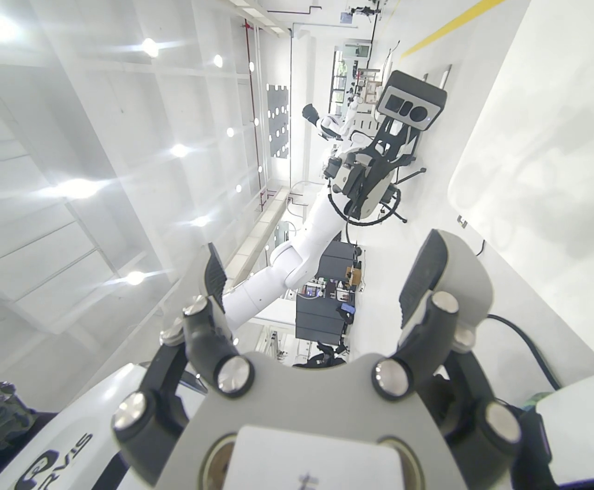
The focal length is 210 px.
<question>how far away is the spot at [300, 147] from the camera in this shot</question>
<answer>Depth: 7672mm.</answer>
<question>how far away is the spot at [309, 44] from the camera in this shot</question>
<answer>Depth: 6840mm.</answer>
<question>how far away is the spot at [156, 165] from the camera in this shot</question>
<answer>Depth: 4446mm.</answer>
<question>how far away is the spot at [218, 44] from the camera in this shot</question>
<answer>Depth: 5399mm.</answer>
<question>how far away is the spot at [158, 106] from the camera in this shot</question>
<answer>Depth: 4309mm.</answer>
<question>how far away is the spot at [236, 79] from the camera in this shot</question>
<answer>Depth: 6160mm.</answer>
